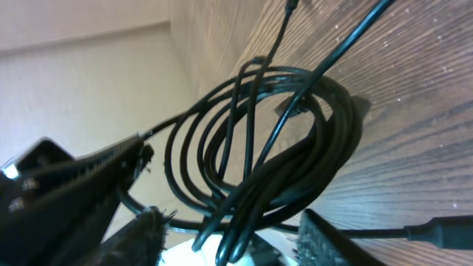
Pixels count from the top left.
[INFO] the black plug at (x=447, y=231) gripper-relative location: 16.0 centimeters to the right, 7.2 centimeters down, 6.1 centimeters forward
